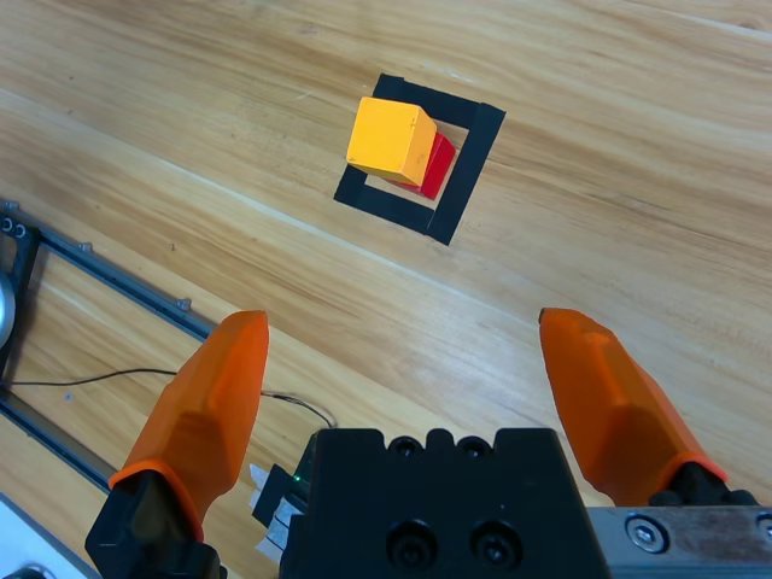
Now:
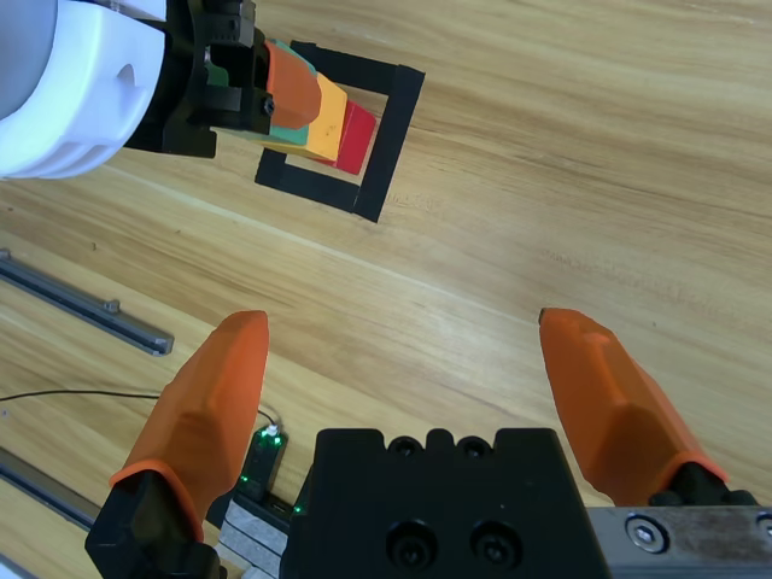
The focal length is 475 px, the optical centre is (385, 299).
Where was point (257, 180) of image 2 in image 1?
[336, 197]
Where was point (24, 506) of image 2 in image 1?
[77, 487]
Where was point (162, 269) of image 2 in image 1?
[235, 273]
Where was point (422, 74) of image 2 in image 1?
[503, 112]
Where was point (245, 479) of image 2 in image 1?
[297, 479]
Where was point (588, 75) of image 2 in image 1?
[661, 124]
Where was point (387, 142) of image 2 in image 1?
[464, 172]
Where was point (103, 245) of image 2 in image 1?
[181, 246]
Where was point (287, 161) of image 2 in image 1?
[367, 182]
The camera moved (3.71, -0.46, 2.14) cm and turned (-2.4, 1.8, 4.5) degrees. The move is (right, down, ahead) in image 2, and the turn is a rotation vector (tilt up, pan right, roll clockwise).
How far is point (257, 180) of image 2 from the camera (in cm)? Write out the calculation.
Match in image 1: (336, 197)
Lens distortion: small
With the camera's turn undone = (336, 197) rotated by (2.4, -1.8, -4.5) degrees = (312, 180)
Parallax in x = 312 - 257 = 55 px
Pixels from centre = 312 - 385 = -73 px
Depth = (focal length · move right - pixels from centre · move ahead) / parallax = (475 · 3.71 - (-73) · 2.14) / 55 = (1762.25 - (-156.22)) / 55 = 1918.47 / 55 = 34.9 cm
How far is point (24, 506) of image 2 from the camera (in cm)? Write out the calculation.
Match in image 1: (77, 487)
Lens distortion: small
With the camera's turn undone = (77, 487) rotated by (2.4, -1.8, -4.5) degrees = (76, 492)
Parallax in x = 76 - 24 = 52 px
Pixels from centre = 76 - 385 = -309 px
Depth = (focal length · move right - pixels from centre · move ahead) / parallax = (475 · 3.71 - (-309) · 2.14) / 52 = (1762.25 - (-661.26)) / 52 = 2423.51 / 52 = 46.6 cm
